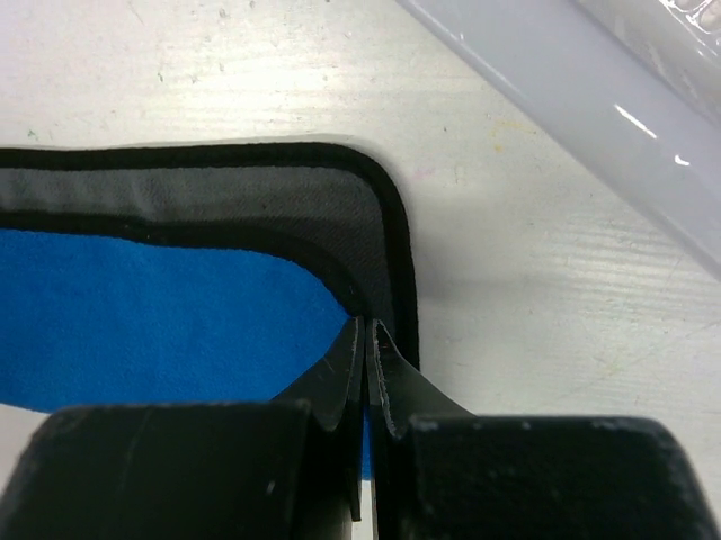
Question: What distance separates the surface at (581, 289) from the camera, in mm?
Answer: 171 mm.

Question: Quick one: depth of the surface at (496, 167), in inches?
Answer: 6 in.

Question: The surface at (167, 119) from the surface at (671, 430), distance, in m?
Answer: 0.25 m.

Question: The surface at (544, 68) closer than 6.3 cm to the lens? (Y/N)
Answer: N.

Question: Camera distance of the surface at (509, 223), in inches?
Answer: 7 in.

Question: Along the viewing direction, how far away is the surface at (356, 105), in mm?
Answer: 170 mm.

